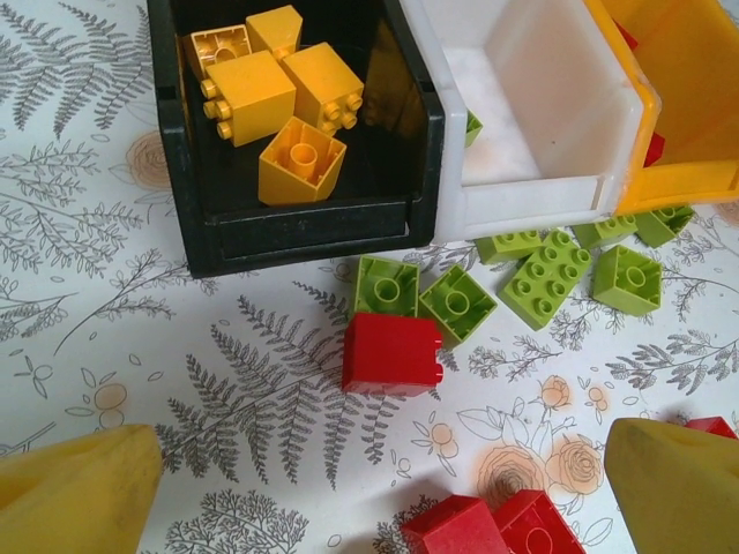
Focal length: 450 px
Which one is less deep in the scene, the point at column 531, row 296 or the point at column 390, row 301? the point at column 390, row 301
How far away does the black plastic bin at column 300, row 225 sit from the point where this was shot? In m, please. 0.208 m
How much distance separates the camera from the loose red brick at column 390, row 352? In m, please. 0.203 m
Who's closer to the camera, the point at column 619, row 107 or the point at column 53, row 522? the point at column 53, row 522
